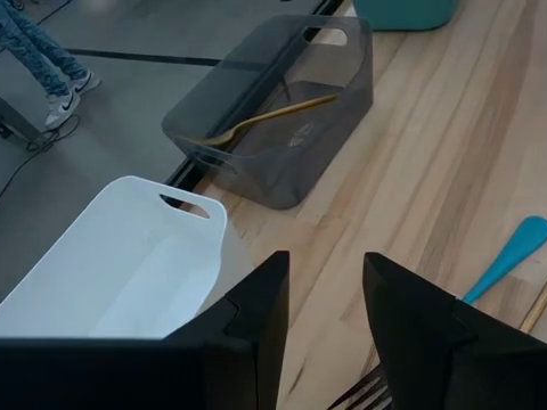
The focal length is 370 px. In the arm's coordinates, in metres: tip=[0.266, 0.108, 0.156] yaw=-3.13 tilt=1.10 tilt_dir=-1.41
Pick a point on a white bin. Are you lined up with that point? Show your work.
White bin: at (114, 273)
Where the gripper would land if it went straight down: (389, 408)
Offset right in the picture ≈ -0.223 m
Offset up in the picture ≈ 0.117 m
Picture right, in the arm's axes = (cos(yaw), sin(yaw)) = (cos(-3.13), sin(-3.13)) = (-1.000, -0.012)
Picture up, in the arm's axes = (-sin(yaw), cos(yaw)) = (0.012, -1.000)
Move = offset right * picture right + offset up * picture up = -0.223 * (-1.000, -0.012) + 0.117 * (0.012, -1.000) = (0.224, -0.114) m
Target = tip + move = (0.266, 0.108) + (0.224, -0.114) = (0.490, -0.006) m
Length of the move = sqrt(0.224^2 + (-0.114)^2) = 0.251 m
Lined up (within 0.02 m)? 0.251 >= 0.02, so no
